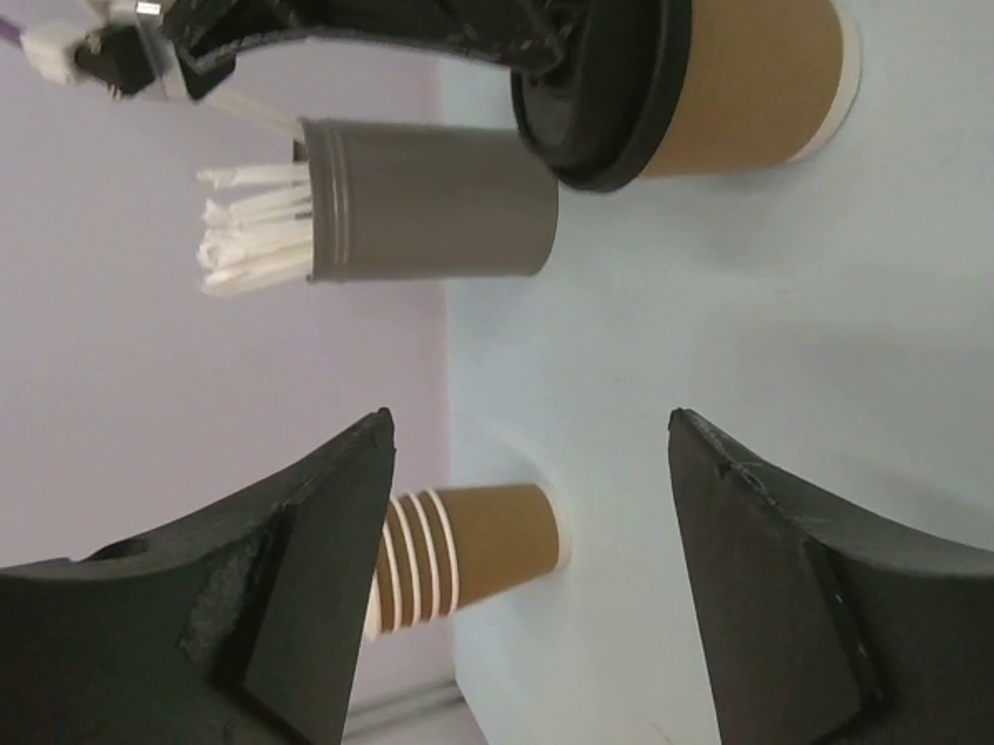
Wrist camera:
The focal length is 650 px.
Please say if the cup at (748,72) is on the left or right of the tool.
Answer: I'm going with right.
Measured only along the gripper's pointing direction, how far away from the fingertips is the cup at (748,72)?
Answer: Estimated 4.4 inches.
